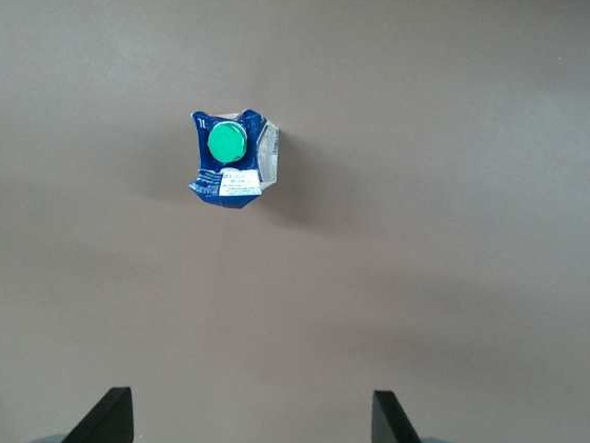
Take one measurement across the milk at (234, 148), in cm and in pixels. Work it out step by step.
True size ~ 8.2 cm
Edge pixels: (231, 208), (236, 114)
Apparent size = sqrt((236 - 231)**2 + (208 - 114)**2) = 94 px
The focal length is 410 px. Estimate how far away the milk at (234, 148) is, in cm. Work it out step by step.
Depth = focal length * true size / apparent size = 410 * 8.2 / 94 = 35.8 cm
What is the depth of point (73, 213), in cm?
56.0
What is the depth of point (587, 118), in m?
0.498
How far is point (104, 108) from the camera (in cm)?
52.5
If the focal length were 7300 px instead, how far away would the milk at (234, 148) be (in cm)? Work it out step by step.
Depth = focal length * true size / apparent size = 7300 * 8.2 / 94 = 636.8 cm
